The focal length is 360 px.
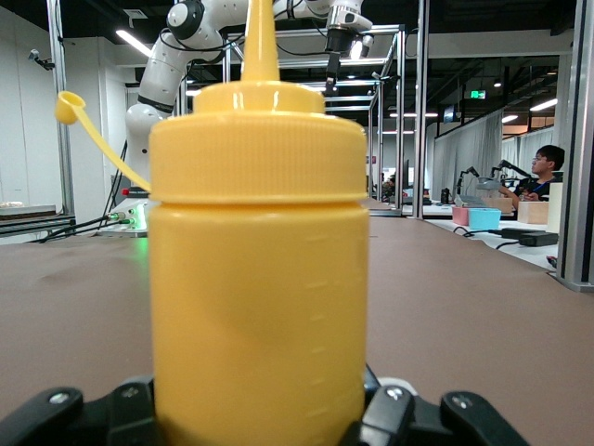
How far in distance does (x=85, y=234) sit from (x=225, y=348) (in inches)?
47.96

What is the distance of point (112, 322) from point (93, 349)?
69 mm

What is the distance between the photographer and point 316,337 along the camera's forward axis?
0.08 metres

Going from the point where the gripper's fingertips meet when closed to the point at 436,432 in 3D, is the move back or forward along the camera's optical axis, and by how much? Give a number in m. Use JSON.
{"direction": "back", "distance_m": 0.066}

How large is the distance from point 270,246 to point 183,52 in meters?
1.14

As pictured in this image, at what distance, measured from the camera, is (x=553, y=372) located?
0.945ft

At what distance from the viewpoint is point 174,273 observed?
0.08 m

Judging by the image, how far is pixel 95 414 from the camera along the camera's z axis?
4.09 inches

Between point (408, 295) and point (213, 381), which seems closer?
point (213, 381)

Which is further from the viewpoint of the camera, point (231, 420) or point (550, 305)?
point (550, 305)

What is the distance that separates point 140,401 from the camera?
0.351ft

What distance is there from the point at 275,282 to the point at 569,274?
626 millimetres

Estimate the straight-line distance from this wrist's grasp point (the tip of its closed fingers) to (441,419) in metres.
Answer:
0.08

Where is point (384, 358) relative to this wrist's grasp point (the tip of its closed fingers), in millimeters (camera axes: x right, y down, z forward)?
(85, 56, 148)

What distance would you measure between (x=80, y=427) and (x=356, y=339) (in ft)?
0.26

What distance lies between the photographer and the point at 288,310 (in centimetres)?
8.0

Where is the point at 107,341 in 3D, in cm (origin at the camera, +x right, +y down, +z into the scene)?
(-18.4, 11.2, 34.2)

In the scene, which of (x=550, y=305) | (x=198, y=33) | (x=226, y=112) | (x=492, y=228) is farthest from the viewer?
(x=492, y=228)

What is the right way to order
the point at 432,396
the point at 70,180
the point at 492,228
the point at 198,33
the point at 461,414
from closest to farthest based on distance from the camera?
the point at 461,414, the point at 432,396, the point at 198,33, the point at 492,228, the point at 70,180

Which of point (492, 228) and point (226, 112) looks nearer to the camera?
point (226, 112)

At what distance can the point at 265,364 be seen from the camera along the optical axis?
8.1cm

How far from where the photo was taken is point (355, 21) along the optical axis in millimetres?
922

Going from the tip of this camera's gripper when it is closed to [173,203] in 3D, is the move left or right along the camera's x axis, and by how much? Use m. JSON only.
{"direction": "left", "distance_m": 0.019}

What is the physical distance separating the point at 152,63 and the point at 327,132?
1168 mm

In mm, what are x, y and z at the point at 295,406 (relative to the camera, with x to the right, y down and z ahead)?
(-1, 42, 83)

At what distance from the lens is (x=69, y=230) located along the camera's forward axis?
3.273 ft

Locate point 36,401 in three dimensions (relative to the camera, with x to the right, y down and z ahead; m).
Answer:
(-0.078, 0.053, 0.106)
